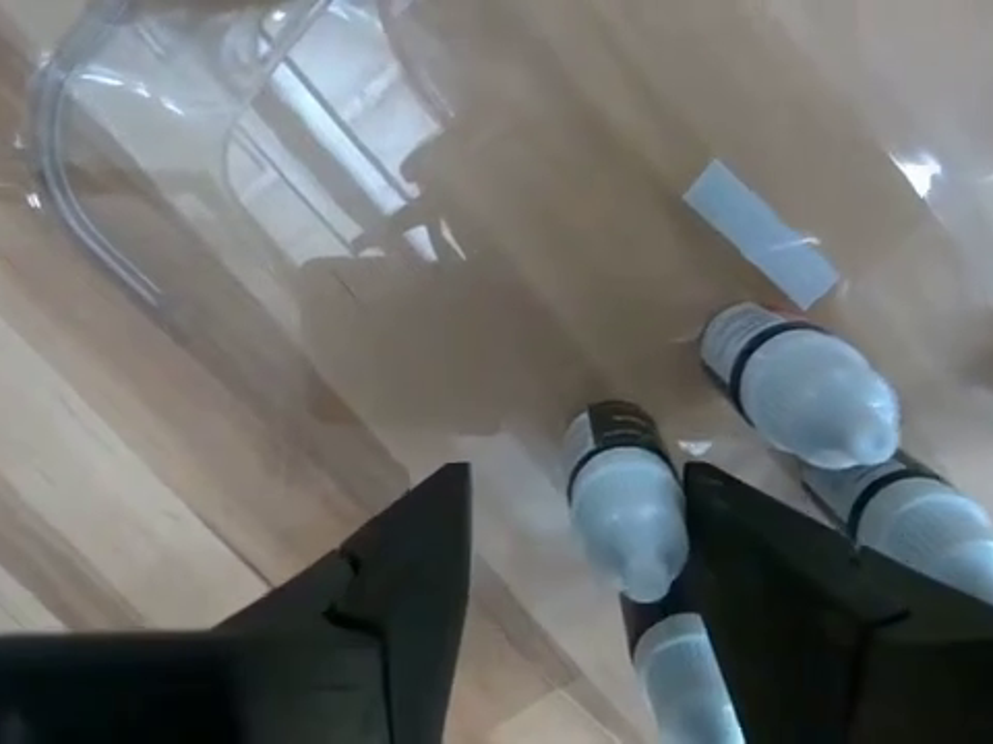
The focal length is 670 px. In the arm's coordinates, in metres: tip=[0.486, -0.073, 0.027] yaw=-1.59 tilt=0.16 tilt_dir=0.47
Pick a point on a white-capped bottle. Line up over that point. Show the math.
White-capped bottle: pixel (627, 513)
Going straight down, the gripper lands at: (583, 487)
Error right in the picture ~ 0.006 m
Error up in the picture ~ 0.001 m
Picture right, in the arm's axes = (cos(yaw), sin(yaw)) = (cos(-1.59), sin(-1.59)) = (-0.019, -1.000)
Picture up, in the arm's axes = (-sin(yaw), cos(yaw)) = (1.000, -0.019)
Move = error right * picture right + error up * picture up = 0.006 * (-0.019, -1.000) + 0.001 * (1.000, -0.019) = (0.001, -0.006) m
Target = tip + move = (0.486, -0.073) + (0.001, -0.006) = (0.487, -0.079) m
Distance to move = sqrt(0.001**2 + (-0.006)**2) = 0.006 m
Lined up to begin with (within 0.02 m)? 0.006 < 0.02, so yes
